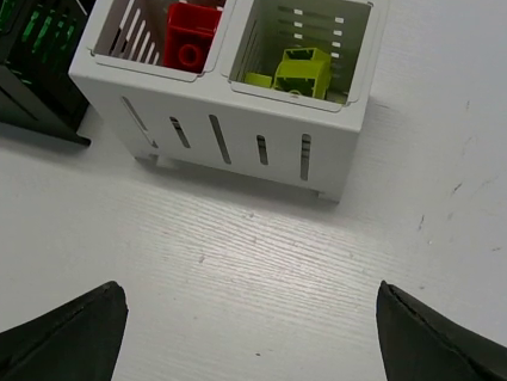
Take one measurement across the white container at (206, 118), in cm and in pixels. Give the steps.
Real size: about 18.6 cm
Edge pixels: (83, 33), (368, 95)
Size in pixels = sqrt((368 - 83)^2 + (95 - 33)^2) = 292 px
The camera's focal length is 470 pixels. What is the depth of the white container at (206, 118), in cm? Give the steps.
Depth = focal length * real size / size in pixels = 470 * 18.6 / 292 = 29.9 cm
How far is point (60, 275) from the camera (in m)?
0.400
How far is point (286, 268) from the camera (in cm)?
39.1
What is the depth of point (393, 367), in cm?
13.1
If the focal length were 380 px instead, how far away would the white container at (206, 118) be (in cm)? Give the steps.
Depth = focal length * real size / size in pixels = 380 * 18.6 / 292 = 24.2 cm
